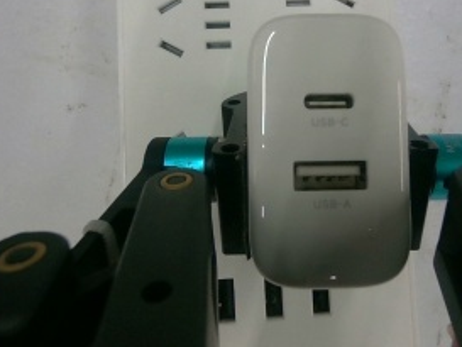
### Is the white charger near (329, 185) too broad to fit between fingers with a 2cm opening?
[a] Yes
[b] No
a

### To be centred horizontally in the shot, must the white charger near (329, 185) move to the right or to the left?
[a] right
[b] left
b

